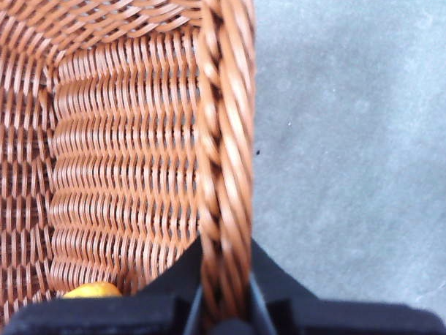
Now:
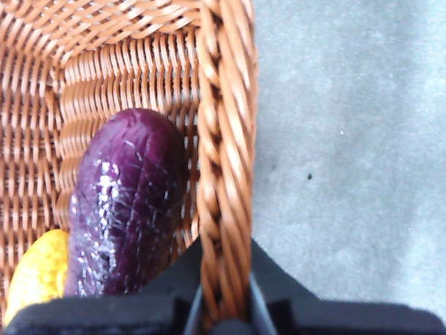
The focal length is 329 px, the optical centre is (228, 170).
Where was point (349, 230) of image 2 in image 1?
[278, 198]
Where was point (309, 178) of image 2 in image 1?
[257, 153]
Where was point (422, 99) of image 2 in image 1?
[351, 113]
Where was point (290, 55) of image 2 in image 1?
[264, 54]
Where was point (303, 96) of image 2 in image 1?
[267, 89]
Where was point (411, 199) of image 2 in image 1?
[327, 183]
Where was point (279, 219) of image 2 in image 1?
hidden
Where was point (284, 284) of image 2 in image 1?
on the gripper
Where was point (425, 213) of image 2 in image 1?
[334, 194]
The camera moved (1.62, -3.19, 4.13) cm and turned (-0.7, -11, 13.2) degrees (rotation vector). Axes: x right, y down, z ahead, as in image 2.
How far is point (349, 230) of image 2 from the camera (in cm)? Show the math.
In image 1: (278, 198)
Lens distortion: small
Without the rotation = (278, 198) rotated by (0.7, 11, -13.2) degrees = (350, 175)
Shift in y = 175 - 230 = -55 px
Pixels from centre = 175 - 170 = 5 px
Depth = (focal length * move down - pixels from centre * move ahead) / shift = (329 * (-3.19) - 5 * 4.13) / (-55) = (-1049.51 - 20.65) / (-55) = -1070.16 / (-55) = 19.5 cm
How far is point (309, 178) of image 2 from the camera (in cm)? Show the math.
In image 1: (257, 153)
Lens distortion: small
Without the rotation = (257, 153) rotated by (0.7, 11, -13.2) degrees = (317, 134)
Shift in y = 134 - 178 = -44 px
Pixels from centre = 134 - 170 = -36 px
Depth = (focal length * move down - pixels from centre * move ahead) / shift = (329 * (-3.19) - (-36) * 4.13) / (-44) = (-1049.51 - (-148.68)) / (-44) = -900.83 / (-44) = 20.5 cm
